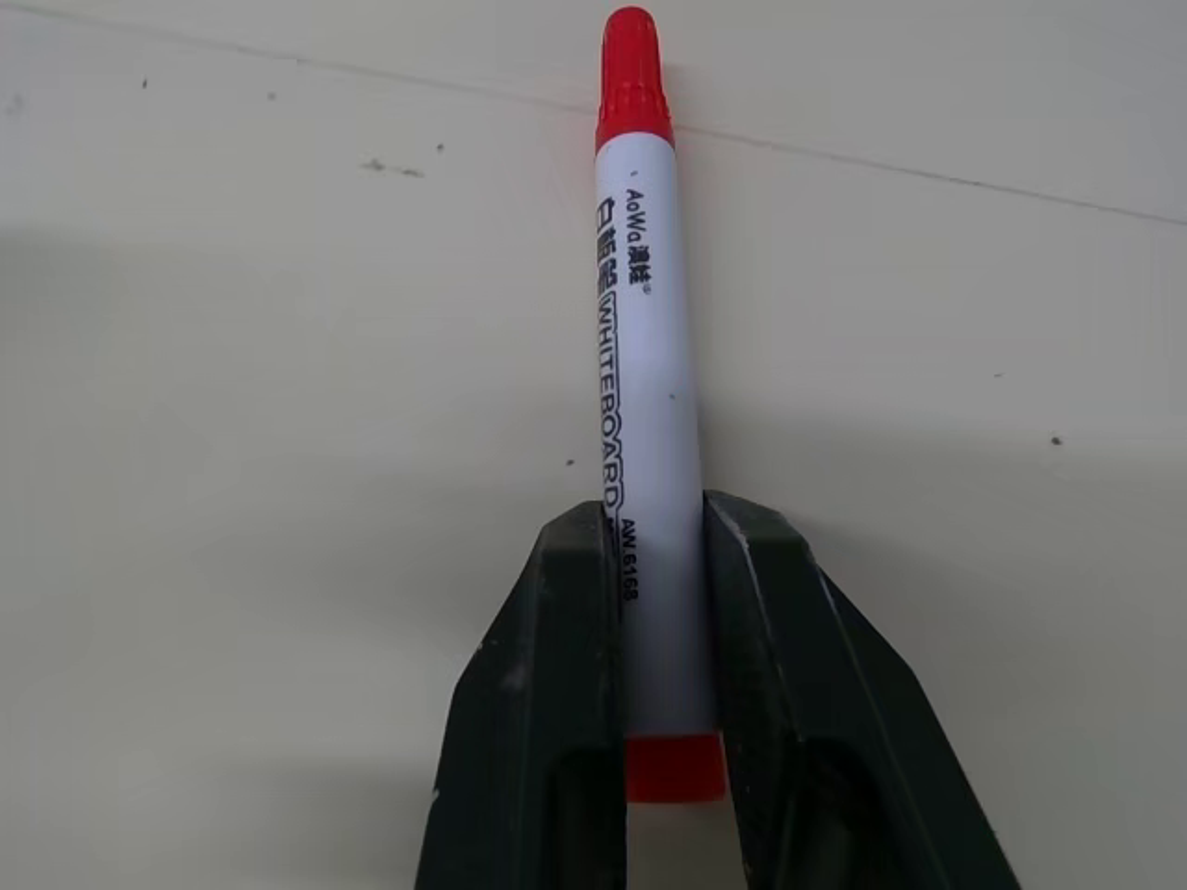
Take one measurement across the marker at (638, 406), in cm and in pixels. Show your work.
Actual size ≈ 1.3 cm
Endpoints: (602, 409), (696, 402)
Size in pixels = √((696 - 602)² + (409 - 402)²) = 94 px
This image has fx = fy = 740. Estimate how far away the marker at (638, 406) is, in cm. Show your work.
Distance = focal length × actual size / size in pixels = 740 × 1.3 / 94 = 10.2 cm
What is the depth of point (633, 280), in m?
0.108
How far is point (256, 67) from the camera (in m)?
0.142
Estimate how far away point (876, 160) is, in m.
0.138
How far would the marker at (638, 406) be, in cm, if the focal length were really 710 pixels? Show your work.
Distance = focal length × actual size / size in pixels = 710 × 1.3 / 94 = 9.8 cm
